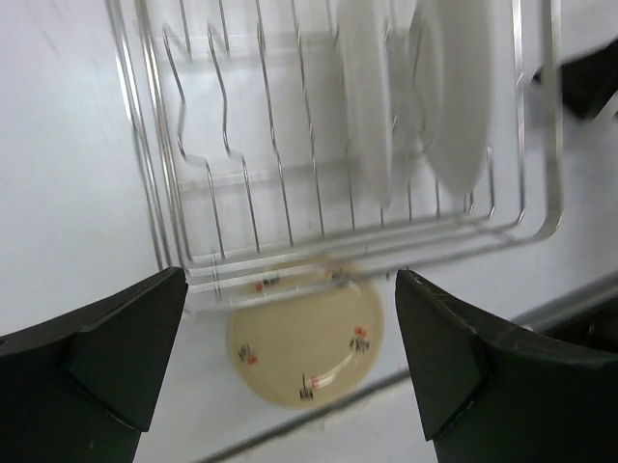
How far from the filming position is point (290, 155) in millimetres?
346

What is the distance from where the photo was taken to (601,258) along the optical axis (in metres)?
0.464

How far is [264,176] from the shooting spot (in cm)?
34.2

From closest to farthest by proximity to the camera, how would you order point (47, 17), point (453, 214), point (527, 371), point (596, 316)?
point (527, 371) → point (47, 17) → point (453, 214) → point (596, 316)

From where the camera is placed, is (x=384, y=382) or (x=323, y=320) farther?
(x=384, y=382)

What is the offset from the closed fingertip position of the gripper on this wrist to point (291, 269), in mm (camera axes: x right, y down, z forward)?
(-4, 15, 204)

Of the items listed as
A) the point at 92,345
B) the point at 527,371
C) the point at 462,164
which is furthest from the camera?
the point at 462,164

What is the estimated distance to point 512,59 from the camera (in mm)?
396

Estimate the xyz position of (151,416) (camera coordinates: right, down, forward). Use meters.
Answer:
(-0.048, 0.057, 0.119)

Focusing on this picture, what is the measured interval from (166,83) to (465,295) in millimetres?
366

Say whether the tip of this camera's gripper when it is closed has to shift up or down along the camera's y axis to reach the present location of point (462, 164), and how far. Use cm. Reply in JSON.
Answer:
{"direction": "up", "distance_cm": 6.4}

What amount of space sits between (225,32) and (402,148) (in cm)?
19.3

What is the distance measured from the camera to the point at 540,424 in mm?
60

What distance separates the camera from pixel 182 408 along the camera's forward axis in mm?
346

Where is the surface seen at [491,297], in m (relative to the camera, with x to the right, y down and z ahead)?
(0.215, 0.071, 0.426)

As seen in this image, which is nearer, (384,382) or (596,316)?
(384,382)

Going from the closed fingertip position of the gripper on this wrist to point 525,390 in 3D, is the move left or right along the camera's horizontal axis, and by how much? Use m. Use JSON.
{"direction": "right", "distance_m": 0.043}

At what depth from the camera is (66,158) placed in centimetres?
29.8

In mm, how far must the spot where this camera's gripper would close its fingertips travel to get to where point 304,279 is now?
209

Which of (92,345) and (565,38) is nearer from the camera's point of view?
(92,345)

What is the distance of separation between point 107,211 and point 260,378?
0.200 meters

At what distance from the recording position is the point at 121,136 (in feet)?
1.006

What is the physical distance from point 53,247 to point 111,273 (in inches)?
1.90

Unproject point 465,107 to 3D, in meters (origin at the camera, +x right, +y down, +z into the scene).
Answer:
(0.103, -0.080, 0.236)

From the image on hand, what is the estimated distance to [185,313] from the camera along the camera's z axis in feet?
1.109

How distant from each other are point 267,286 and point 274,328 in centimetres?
4.0
